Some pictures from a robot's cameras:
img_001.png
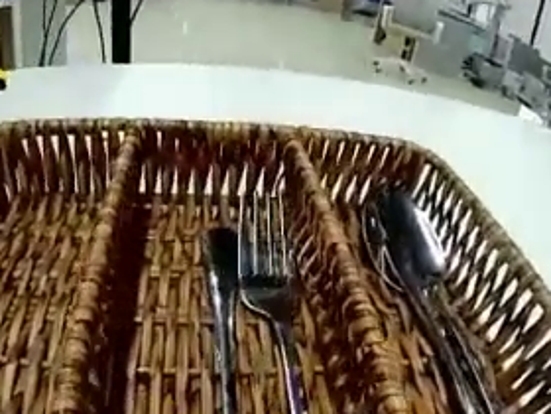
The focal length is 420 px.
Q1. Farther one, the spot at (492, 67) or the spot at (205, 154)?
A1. The spot at (492, 67)

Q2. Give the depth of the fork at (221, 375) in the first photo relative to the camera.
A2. 136 millimetres

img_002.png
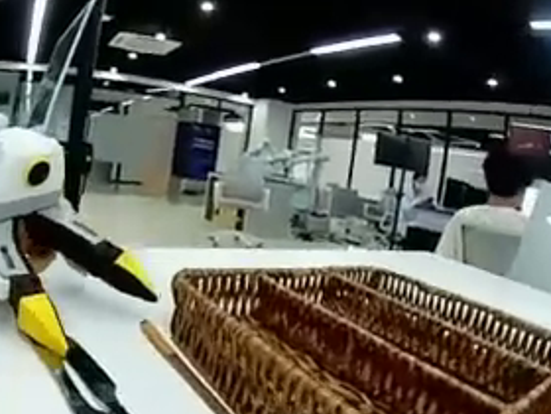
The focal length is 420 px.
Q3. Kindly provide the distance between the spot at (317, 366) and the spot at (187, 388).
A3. 99 millimetres

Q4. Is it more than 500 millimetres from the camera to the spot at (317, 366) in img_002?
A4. No

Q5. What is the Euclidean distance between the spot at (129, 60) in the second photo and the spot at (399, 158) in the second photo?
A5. 3834 millimetres

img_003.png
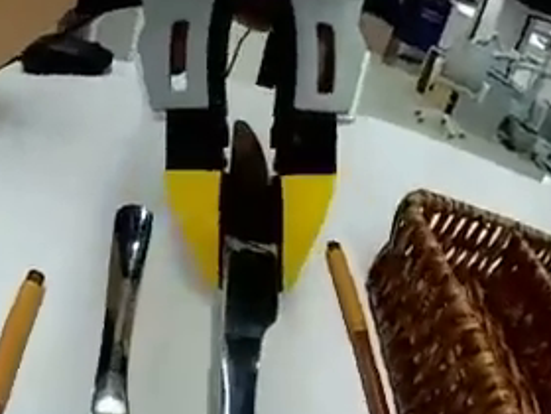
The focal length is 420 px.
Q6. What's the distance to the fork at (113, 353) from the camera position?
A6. 135 millimetres

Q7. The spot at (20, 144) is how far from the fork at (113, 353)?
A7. 180 millimetres

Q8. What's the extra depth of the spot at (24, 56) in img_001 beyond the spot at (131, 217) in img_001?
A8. 1382 millimetres

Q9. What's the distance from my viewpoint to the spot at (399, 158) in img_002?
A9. 4036 millimetres

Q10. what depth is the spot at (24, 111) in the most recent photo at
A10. 278 millimetres

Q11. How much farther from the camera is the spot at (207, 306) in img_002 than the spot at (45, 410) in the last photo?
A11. 151 millimetres

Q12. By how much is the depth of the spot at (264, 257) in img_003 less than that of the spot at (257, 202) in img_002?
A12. 4337 millimetres

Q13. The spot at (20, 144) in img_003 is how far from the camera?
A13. 237 millimetres

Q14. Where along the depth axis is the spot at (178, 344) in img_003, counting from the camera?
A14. 151 millimetres

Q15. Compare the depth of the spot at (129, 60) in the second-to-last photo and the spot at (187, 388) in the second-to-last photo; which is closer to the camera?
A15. The spot at (187, 388) in the second-to-last photo

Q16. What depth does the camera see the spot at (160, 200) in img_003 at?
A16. 225 millimetres

